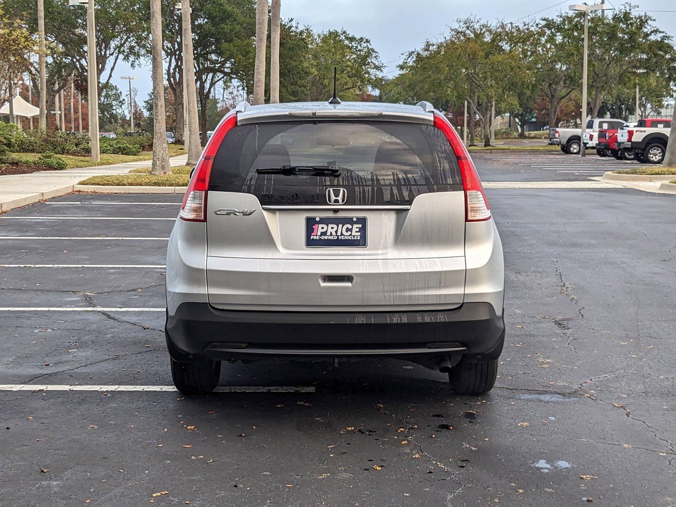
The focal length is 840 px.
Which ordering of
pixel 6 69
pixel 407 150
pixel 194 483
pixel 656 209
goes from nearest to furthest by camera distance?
pixel 194 483 < pixel 407 150 < pixel 656 209 < pixel 6 69

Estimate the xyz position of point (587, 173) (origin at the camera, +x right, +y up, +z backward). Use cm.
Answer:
(885, 286, -2986)

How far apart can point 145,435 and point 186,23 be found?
88.0ft

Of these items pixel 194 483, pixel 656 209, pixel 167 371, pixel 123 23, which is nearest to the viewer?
pixel 194 483

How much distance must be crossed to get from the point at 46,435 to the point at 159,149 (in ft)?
67.1

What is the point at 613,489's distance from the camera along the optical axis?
12.7ft

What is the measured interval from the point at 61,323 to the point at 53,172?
825 inches

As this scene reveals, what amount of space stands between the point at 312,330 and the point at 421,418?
36.7 inches

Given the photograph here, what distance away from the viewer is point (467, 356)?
15.5ft

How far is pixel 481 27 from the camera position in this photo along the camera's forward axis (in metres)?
64.2

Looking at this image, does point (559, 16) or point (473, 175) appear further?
point (559, 16)

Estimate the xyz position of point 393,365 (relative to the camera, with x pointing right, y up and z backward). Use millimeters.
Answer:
(399, -803, -6043)

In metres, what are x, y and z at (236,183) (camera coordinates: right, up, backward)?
(-0.55, 0.38, -4.59)

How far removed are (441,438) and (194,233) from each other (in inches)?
68.6

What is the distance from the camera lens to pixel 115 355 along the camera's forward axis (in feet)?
20.4

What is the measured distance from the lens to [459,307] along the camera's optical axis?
453 centimetres

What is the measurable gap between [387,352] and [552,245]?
8.00 metres

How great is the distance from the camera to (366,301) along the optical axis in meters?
4.45

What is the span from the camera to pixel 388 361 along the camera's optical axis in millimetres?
6113

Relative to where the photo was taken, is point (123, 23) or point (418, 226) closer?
point (418, 226)

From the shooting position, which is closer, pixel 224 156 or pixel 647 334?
pixel 224 156

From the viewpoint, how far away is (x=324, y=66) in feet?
239

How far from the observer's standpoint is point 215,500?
3.75 metres
